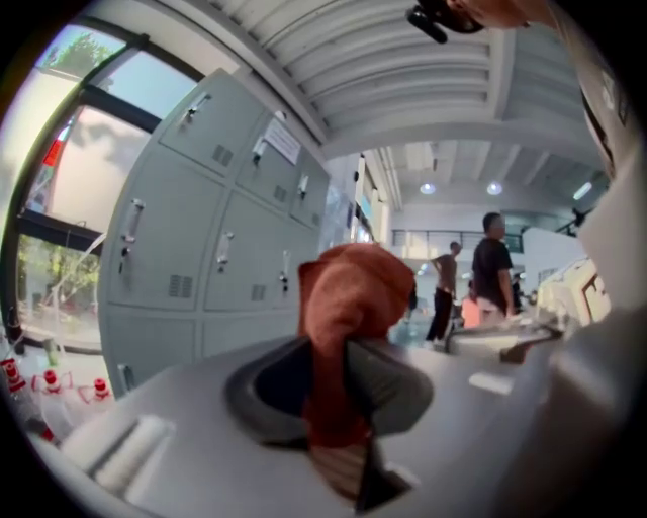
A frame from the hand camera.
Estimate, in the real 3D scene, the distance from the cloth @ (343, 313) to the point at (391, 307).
0.042 metres
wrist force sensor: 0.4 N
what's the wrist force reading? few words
0.4 N
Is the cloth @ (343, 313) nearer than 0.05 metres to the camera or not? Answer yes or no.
No
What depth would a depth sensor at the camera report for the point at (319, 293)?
0.104 metres
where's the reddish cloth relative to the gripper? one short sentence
The reddish cloth is held between the gripper's jaws.
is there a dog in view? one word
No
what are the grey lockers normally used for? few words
storing belongings securely
